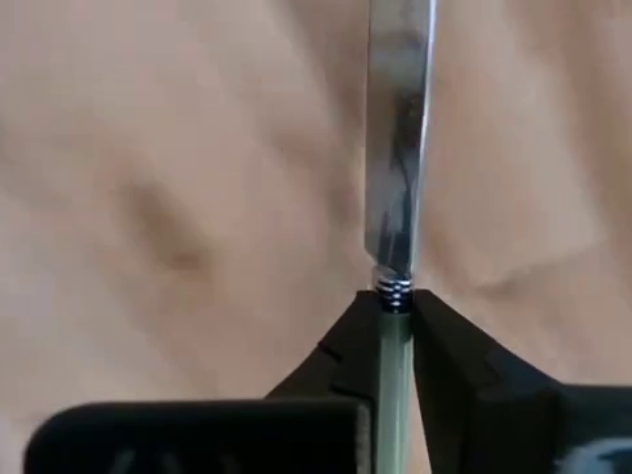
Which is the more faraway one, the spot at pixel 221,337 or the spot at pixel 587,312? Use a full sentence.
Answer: Measured from the camera, the farther of the spot at pixel 221,337 and the spot at pixel 587,312 is the spot at pixel 221,337.
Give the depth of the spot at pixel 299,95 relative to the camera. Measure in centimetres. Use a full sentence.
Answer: The estimated depth of the spot at pixel 299,95 from the camera is 10.7 cm.
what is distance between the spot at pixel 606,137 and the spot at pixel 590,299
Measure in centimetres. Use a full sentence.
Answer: The distance from the spot at pixel 606,137 to the spot at pixel 590,299 is 4.5 cm.
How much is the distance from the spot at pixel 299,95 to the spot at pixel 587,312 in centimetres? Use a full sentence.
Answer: The straight-line distance between the spot at pixel 299,95 and the spot at pixel 587,312 is 9.9 cm.
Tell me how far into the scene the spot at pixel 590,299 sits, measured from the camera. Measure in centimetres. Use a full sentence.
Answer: The image puts the spot at pixel 590,299 at a depth of 11.2 cm.
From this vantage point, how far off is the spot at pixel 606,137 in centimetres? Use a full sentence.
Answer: Seen from the camera, the spot at pixel 606,137 lies at a depth of 9.5 cm.
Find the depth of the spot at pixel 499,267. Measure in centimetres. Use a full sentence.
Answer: The distance from the camera to the spot at pixel 499,267 comes out to 11.4 cm.
